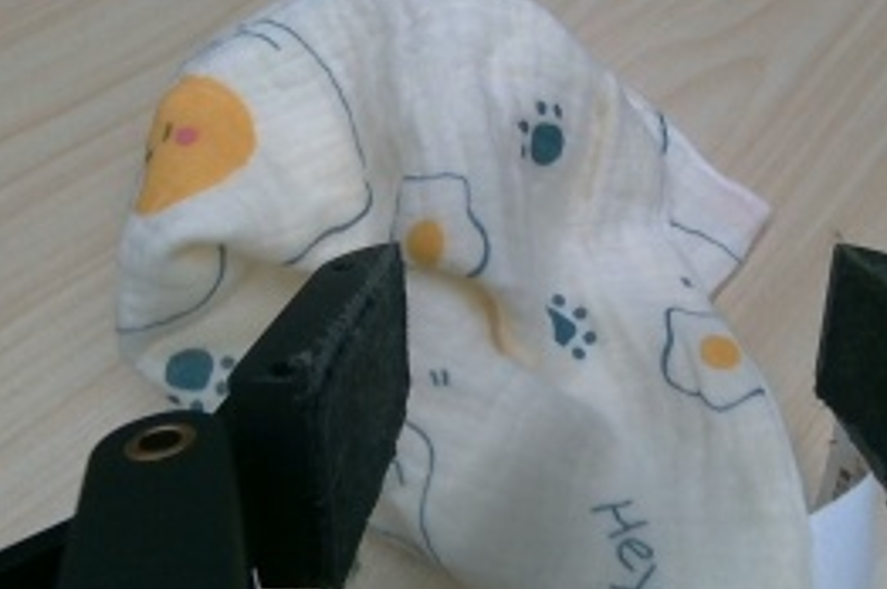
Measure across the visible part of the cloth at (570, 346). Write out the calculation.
True size ≈ 16.2 cm
Edges: (173, 82), (804, 502)
Apparent size = sqrt((804 - 173)^2 + (502 - 82)^2) = 758 px
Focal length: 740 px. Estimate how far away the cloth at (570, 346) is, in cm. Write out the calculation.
Depth = focal length * true size / apparent size = 740 * 16.2 / 758 = 15.8 cm
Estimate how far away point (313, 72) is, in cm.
17.1
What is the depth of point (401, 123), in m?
0.154
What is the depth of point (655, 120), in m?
0.214
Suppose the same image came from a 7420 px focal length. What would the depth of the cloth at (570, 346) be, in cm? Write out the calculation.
Depth = focal length * true size / apparent size = 7420 * 16.2 / 758 = 158.6 cm
